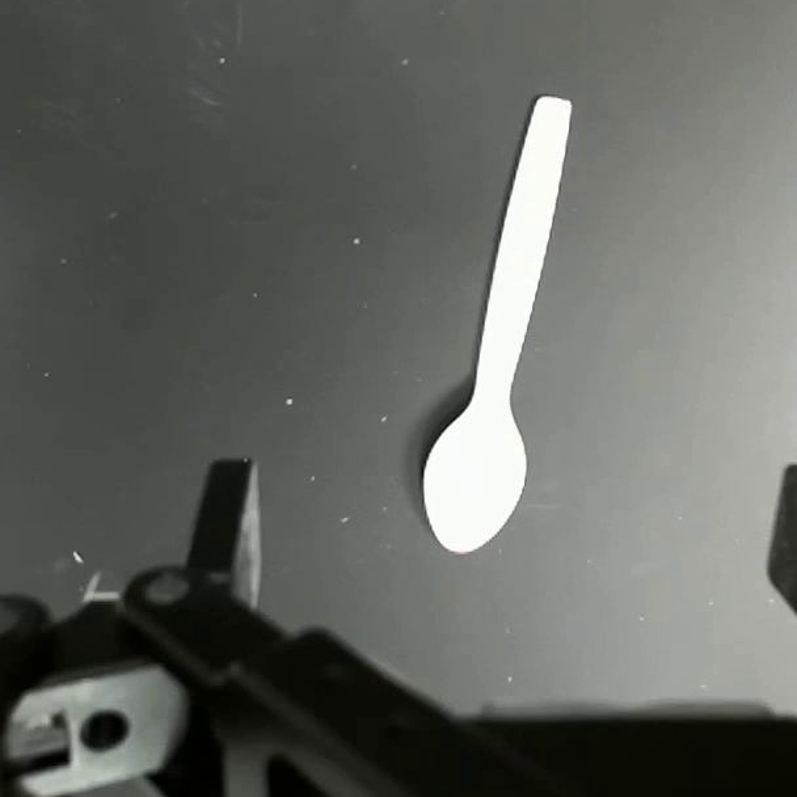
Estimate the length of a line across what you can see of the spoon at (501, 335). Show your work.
Actual span ≈ 14.6 cm
Endpoints: (459, 551), (549, 98)
Apparent span = sqrt((549 - 459)^2 + (551 - 98)^2) = 462 px
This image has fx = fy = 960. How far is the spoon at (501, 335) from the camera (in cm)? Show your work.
Depth = focal length * actual span / apparent span = 960 * 14.6 / 462 = 30.3 cm
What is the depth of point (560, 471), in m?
0.310
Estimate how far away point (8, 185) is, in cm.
28.8
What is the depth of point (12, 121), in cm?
28.1
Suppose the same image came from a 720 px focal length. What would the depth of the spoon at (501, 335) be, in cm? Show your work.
Depth = focal length * actual span / apparent span = 720 * 14.6 / 462 = 22.8 cm
